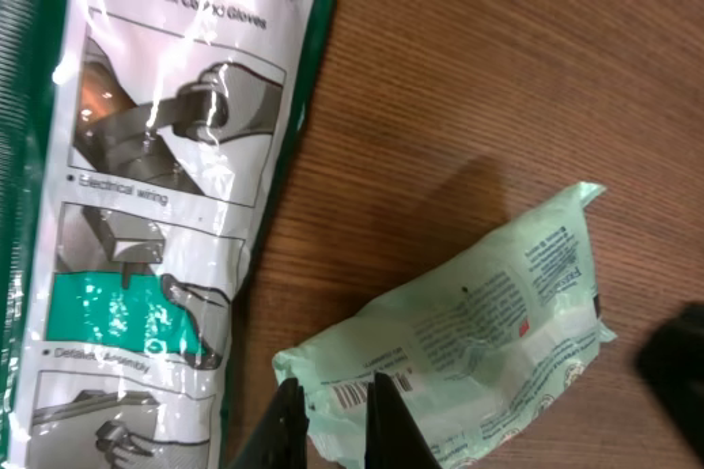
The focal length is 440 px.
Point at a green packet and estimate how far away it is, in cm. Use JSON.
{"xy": [483, 335], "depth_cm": 14.4}
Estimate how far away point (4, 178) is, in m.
0.107
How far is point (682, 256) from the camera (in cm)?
21.6
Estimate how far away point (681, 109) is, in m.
0.196
